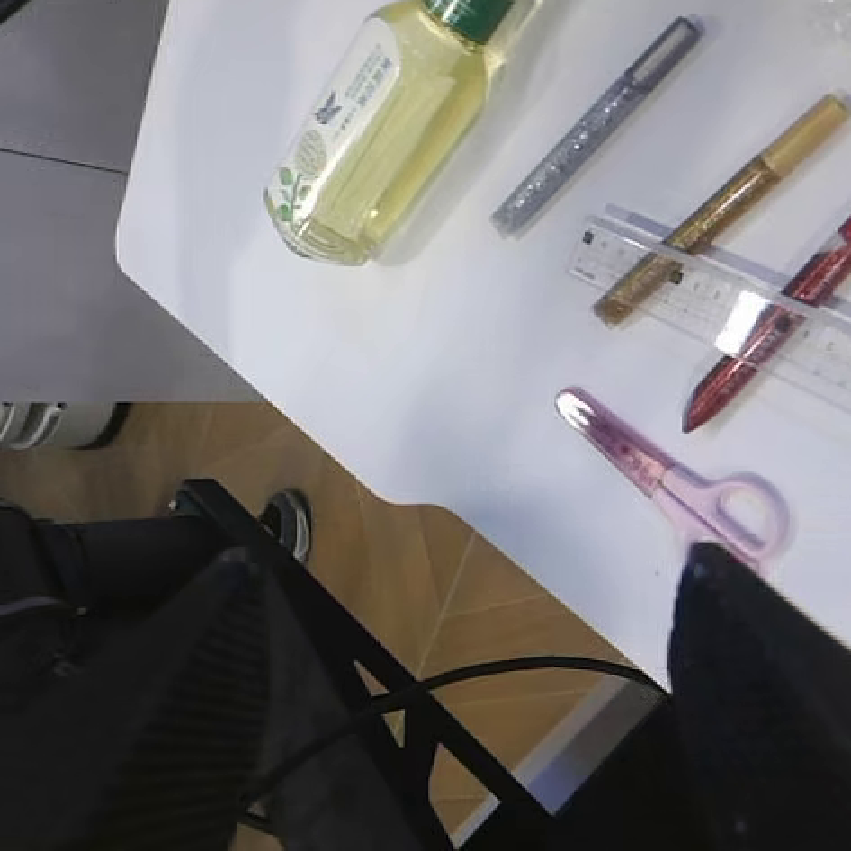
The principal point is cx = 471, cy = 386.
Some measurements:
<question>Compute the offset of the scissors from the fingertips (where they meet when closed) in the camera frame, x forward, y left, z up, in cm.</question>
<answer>[25.5, -9.6, -2.4]</answer>
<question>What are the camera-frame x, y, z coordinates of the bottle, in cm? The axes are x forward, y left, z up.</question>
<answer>[43.5, 3.2, 14.2]</answer>
